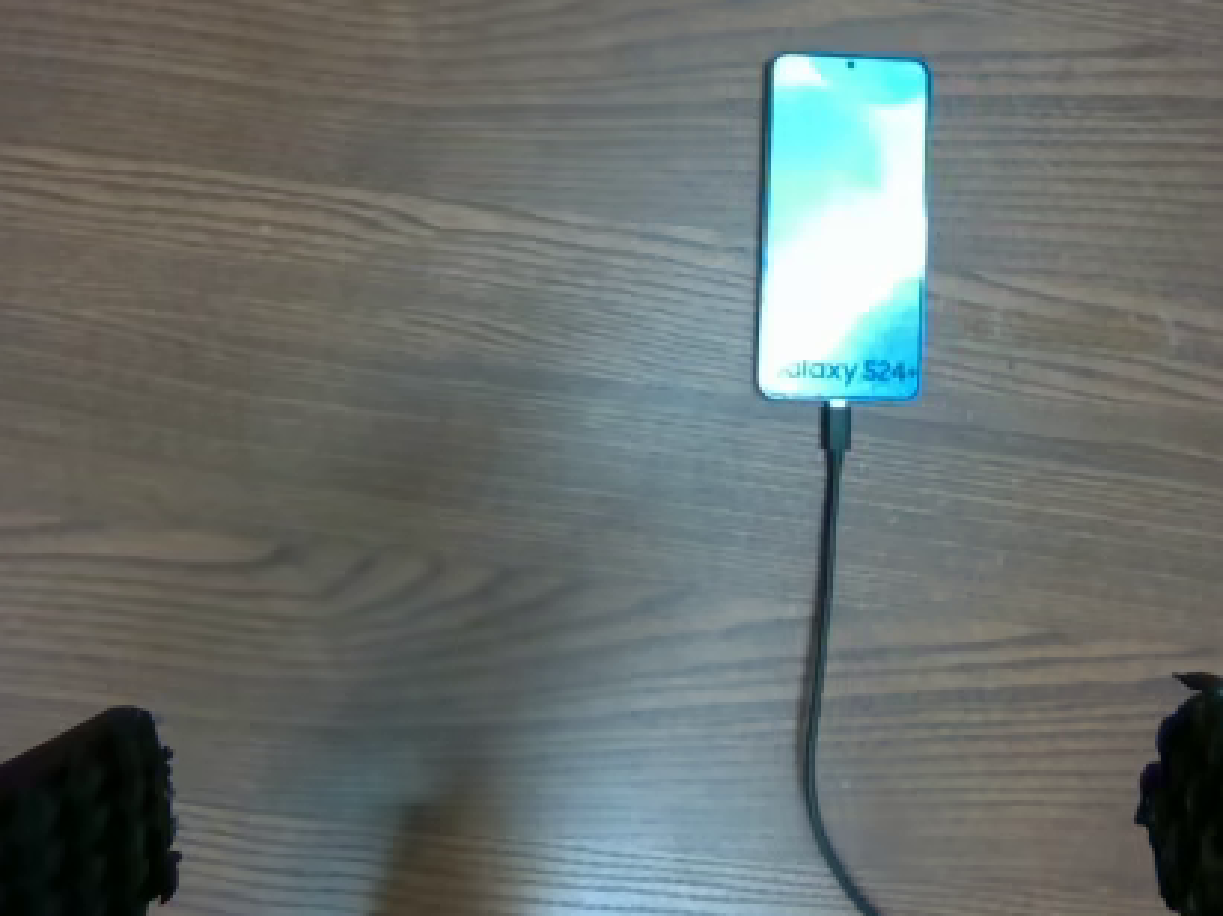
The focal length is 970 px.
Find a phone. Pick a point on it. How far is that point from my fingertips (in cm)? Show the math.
Where the fingertips would meet: pixel (623, 762), depth ≈ 9.5 cm
Phone: pixel (846, 102), depth ≈ 43.9 cm
Forward = object depth - fingertip depth = 43.9 - 9.5 = 34.4 cm
Right of the fingertips ≈ 9.8 cm
Down from the fingertips ≈ -17.9 cm
Distance = √(forward² + right² + down²) = √(34.4² + 9.8² + (-17.9)²) = 40.0 cm
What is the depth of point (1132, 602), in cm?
45.7
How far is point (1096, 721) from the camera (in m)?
0.46
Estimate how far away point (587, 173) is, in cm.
44.0
